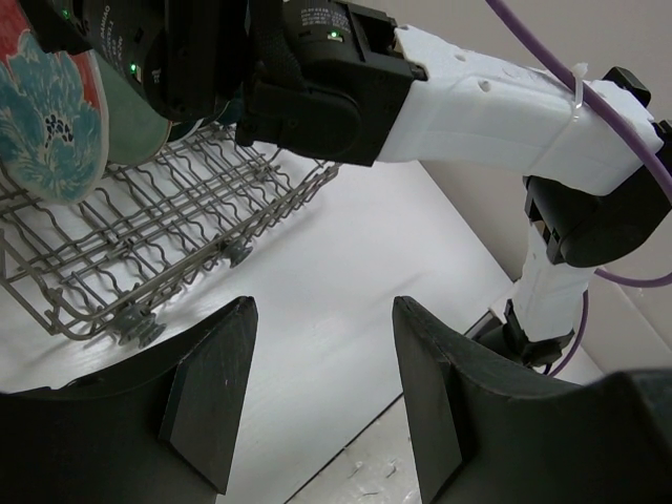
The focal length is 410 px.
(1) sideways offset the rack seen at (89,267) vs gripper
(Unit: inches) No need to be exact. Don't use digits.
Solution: left: nine inches
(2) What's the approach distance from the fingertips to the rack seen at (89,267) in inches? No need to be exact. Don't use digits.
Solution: six inches
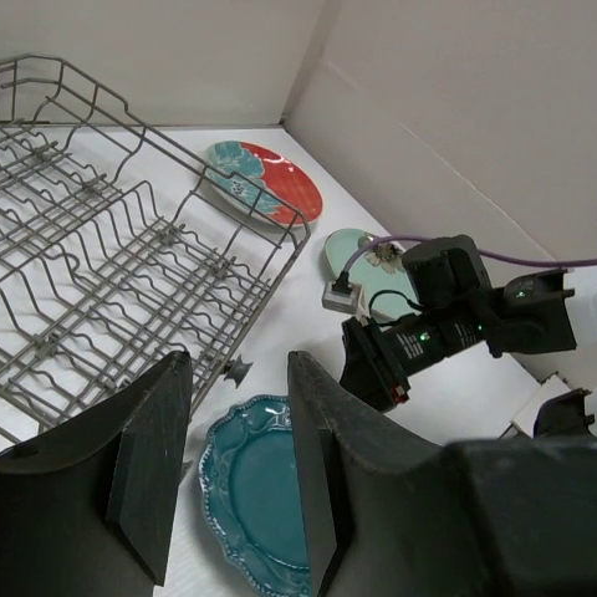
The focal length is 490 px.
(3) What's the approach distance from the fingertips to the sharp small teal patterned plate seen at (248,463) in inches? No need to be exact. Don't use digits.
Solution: four inches
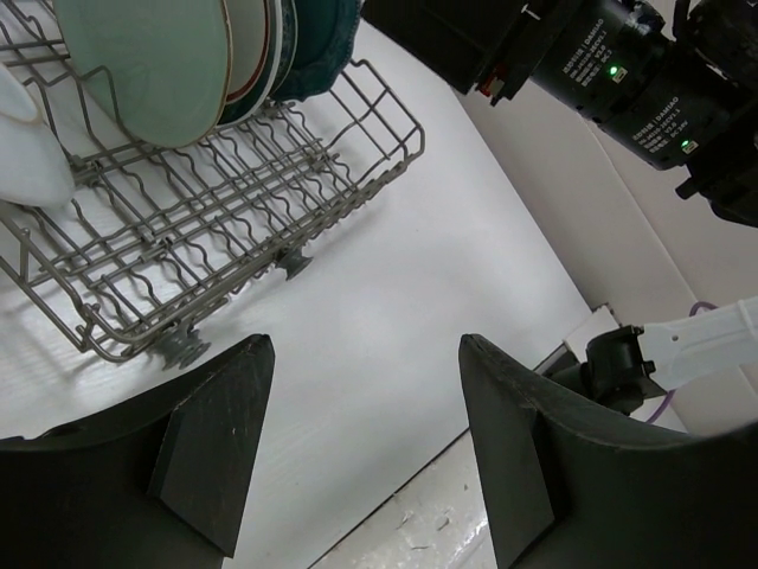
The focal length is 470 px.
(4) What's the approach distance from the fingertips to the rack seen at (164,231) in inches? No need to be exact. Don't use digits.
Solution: eight inches
